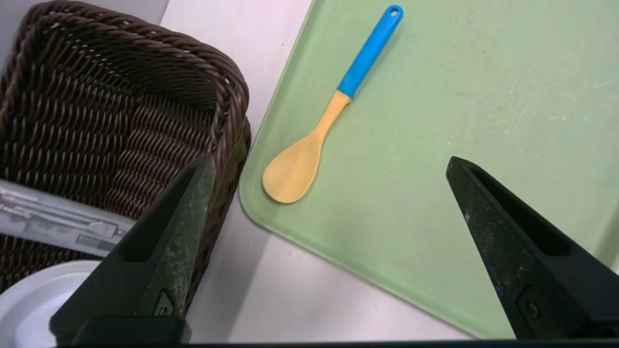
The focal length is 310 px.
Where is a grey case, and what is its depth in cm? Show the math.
Position in the image: (58, 219)
Edge pixels: (54, 245), (68, 200)
Size in the image = sqrt((68 - 54)**2 + (245 - 200)**2) = 47 px
Physical size ~ 3.7 cm
Depth = focal length * physical size / size in the image = 310 * 3.7 / 47 = 24.4 cm
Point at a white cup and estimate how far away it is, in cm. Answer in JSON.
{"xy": [29, 299], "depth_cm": 25.1}
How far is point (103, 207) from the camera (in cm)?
31.9
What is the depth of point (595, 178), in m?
0.206
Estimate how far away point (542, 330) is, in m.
0.074
